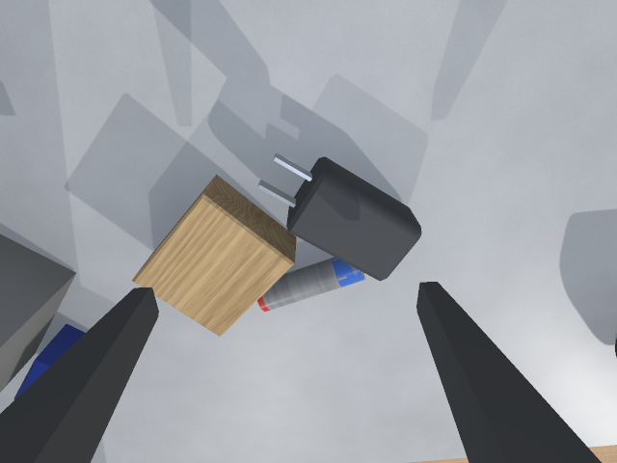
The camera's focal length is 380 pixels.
| depth order the spot at x=521, y=285 vs the block at x=219, y=258 - farther | the spot at x=521, y=285 |
| depth reading for the charger at x=348, y=217 | 0.143 m |
| the battery at x=309, y=283 observed depth | 0.172 m |
| camera range to the spot at x=586, y=208 | 0.171 m |
